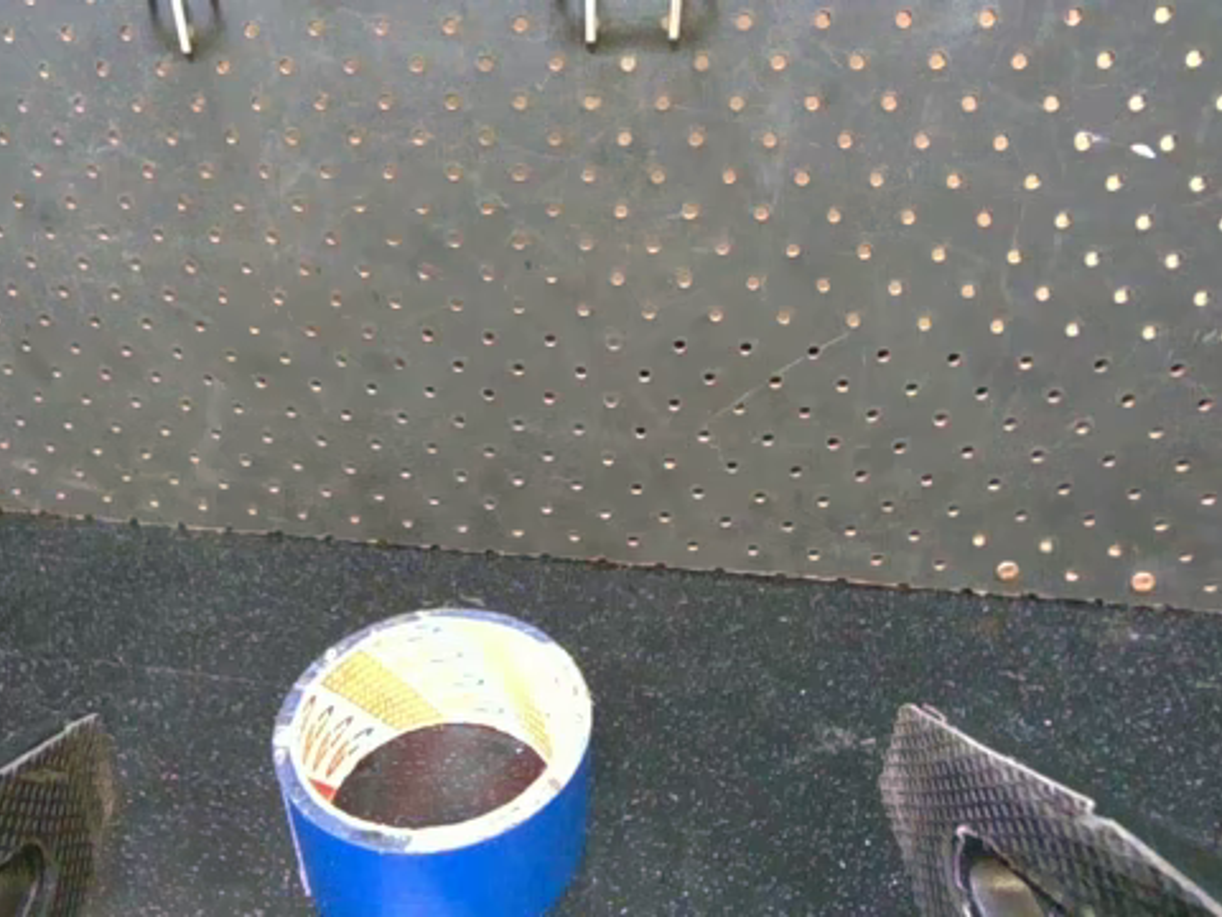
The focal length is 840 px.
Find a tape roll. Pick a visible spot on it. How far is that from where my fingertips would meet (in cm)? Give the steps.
Where the fingertips would meet: at (502, 723), depth ~ 9.9 cm
Tape roll: at (449, 673), depth ~ 27.5 cm
Ahead = object depth - fingertip depth = 27.5 - 9.9 = 17.6 cm
Right of the fingertips ~ -1.7 cm
Down from the fingertips ~ 3.8 cm
Straight-line distance = sqrt(ahead**2 + right**2 + down**2) = sqrt(17.6**2 + (-1.7)**2 + 3.8**2) = 18.1 cm
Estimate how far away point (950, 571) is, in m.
0.350
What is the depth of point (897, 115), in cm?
28.2
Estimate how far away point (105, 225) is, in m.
0.355
